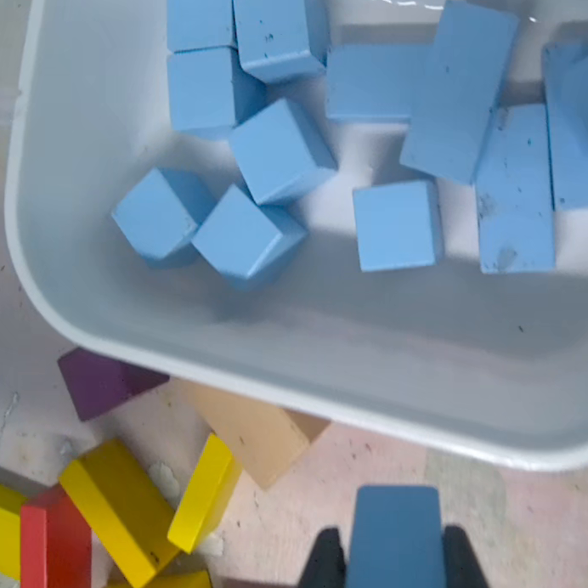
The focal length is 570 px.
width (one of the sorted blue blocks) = 3.1 centimeters
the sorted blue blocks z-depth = 21.6 centimeters
